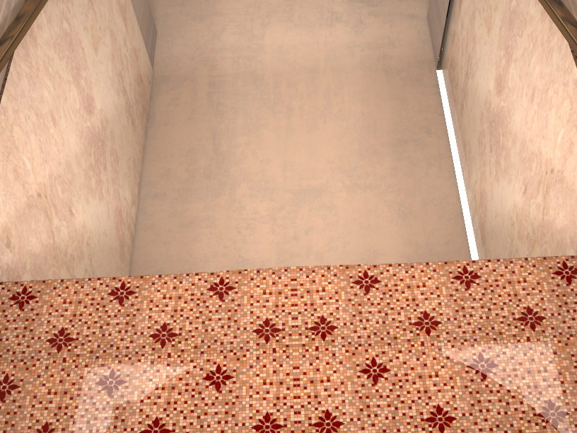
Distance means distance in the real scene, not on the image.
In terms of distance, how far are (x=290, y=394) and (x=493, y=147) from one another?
4165 mm

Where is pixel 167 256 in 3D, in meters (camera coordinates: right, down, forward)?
(-1.40, 0.47, 7.27)

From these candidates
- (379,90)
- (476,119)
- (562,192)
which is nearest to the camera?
(562,192)

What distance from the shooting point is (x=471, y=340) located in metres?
3.26

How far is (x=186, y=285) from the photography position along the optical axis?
3.56 metres

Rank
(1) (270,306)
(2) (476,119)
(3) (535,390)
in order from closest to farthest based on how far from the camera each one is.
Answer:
(3) (535,390) < (1) (270,306) < (2) (476,119)

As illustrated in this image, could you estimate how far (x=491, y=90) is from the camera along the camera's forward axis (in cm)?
644

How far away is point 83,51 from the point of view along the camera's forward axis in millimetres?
6305

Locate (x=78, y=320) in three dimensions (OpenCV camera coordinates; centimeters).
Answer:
(-117, 58, 347)

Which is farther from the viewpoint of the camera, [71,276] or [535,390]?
[71,276]

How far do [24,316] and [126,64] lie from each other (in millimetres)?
4849

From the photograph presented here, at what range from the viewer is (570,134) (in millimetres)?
4498

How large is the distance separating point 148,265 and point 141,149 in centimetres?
169

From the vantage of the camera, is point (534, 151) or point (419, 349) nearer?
point (419, 349)

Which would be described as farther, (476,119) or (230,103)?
(230,103)

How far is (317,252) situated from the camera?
283 inches

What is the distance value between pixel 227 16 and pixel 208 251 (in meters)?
4.09

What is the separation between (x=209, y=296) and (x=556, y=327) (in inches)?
75.3

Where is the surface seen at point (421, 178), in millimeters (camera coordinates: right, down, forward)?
(1635, -458, 7718)

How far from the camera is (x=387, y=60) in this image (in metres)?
8.96

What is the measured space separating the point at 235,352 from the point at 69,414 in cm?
90

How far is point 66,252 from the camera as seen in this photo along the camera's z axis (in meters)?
5.39

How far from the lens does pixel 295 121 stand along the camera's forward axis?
330 inches
